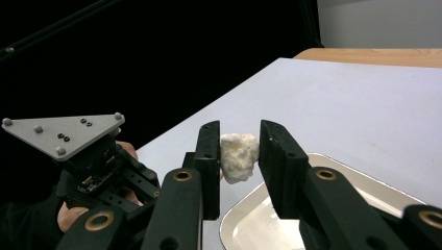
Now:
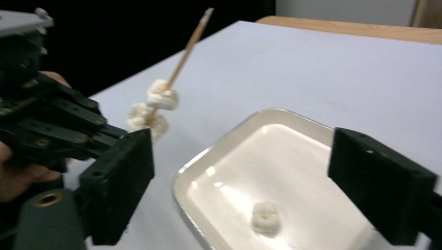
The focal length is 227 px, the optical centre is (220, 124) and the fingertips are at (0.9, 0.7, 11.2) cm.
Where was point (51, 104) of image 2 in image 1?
[123, 176]
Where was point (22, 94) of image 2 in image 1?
[105, 169]
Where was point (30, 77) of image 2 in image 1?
[110, 156]
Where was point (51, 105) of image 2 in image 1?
[123, 176]
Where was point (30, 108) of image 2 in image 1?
[109, 180]
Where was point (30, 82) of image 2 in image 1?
[110, 159]
